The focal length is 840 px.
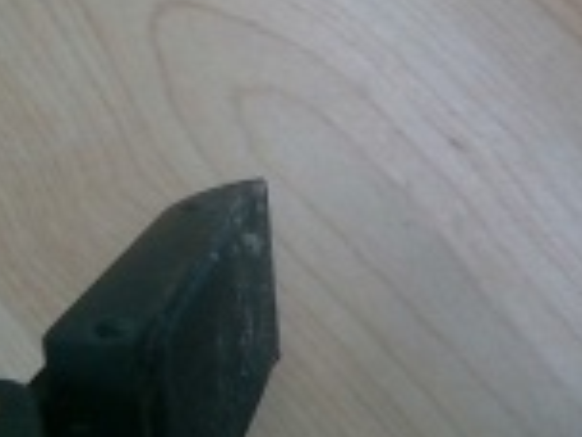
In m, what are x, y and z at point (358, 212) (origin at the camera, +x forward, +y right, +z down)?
(0.127, 0.011, -0.001)

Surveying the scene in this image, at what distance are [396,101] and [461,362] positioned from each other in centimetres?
4.3

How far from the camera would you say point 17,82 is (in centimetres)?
14.5

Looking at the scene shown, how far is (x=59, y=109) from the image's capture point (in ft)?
0.467

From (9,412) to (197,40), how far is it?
8.5 centimetres

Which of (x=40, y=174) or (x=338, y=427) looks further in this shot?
(x=40, y=174)

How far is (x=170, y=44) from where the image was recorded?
0.468 feet

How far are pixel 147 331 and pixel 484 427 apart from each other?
0.200 ft

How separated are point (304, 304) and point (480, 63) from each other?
0.048 metres

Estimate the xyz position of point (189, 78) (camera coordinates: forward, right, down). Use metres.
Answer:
(0.140, -0.015, -0.023)

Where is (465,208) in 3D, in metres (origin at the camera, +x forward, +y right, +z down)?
(0.124, 0.026, -0.001)

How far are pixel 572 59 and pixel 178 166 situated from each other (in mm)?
65

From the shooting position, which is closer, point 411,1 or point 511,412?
point 511,412

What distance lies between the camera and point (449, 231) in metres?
0.124

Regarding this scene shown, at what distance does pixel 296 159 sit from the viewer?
132 mm

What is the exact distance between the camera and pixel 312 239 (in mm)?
127

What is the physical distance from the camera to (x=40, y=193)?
0.138 meters

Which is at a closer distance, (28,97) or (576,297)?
(576,297)

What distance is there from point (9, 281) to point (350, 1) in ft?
0.222

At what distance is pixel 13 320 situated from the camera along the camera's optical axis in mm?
132

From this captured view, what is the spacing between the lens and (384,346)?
0.120 meters
